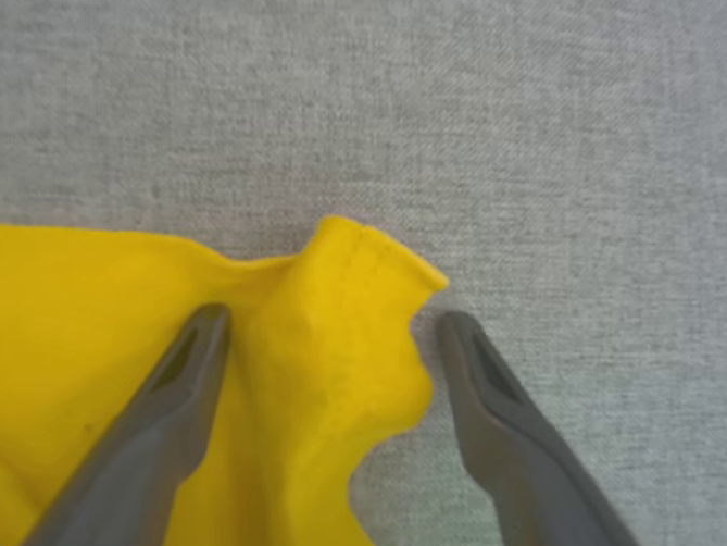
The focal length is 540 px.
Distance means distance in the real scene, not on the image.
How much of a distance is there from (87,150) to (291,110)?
3.6 centimetres

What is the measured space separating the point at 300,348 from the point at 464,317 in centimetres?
3.1

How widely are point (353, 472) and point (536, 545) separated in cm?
4.0

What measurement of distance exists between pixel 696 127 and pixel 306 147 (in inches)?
3.26

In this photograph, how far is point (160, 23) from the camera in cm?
9.1

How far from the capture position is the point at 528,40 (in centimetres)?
10.9

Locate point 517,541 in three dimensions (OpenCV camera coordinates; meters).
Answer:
(0.020, 0.035, 0.072)

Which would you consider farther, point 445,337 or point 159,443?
point 445,337

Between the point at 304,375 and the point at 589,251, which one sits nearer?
the point at 304,375

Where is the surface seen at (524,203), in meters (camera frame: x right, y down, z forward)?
(0.031, -0.013, 0.107)

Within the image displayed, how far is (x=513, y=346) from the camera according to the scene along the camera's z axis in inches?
4.19

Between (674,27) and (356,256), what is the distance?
85 millimetres

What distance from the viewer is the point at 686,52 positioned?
118 mm

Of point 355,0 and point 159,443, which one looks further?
point 355,0

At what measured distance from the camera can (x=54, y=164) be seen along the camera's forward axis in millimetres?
86

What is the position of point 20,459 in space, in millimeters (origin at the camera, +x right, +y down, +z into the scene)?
(-56, 31, 82)

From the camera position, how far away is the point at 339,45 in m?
0.099

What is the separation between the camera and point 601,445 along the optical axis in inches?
4.38

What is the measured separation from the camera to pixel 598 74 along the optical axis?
11.2 centimetres

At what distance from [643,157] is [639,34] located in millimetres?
26

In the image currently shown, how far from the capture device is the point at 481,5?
10.6cm
